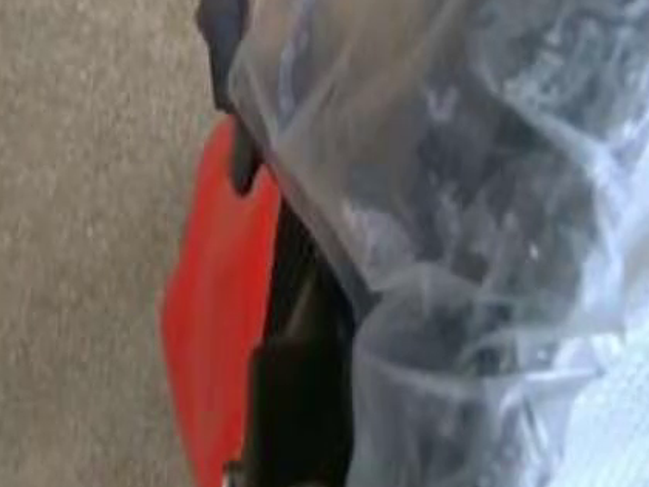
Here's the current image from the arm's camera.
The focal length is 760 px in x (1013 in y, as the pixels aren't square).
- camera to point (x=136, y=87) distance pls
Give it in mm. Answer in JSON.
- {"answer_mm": 425}
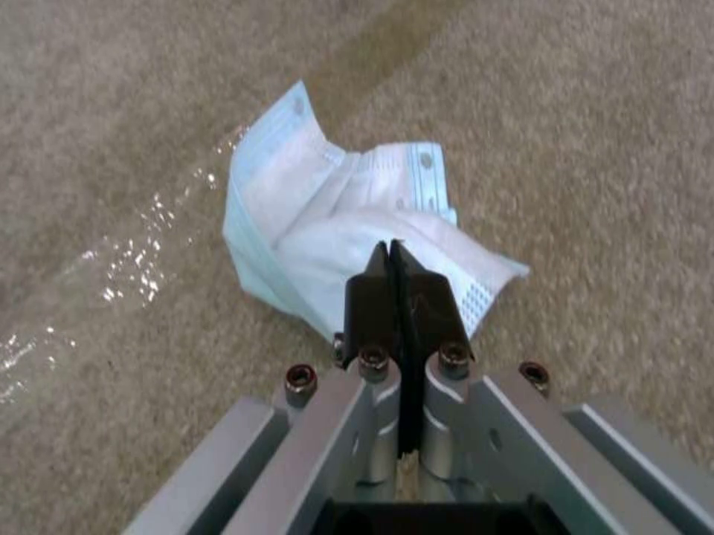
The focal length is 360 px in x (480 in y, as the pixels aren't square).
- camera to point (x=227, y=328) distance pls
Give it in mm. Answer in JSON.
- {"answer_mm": 156}
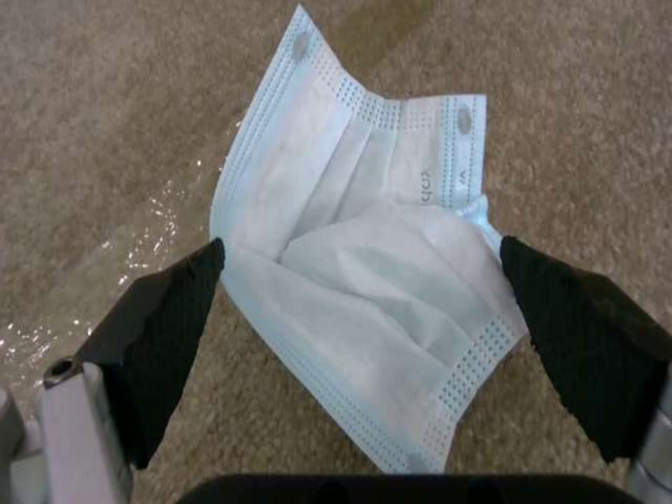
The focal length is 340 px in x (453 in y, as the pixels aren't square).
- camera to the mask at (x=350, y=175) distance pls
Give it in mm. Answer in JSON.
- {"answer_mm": 157}
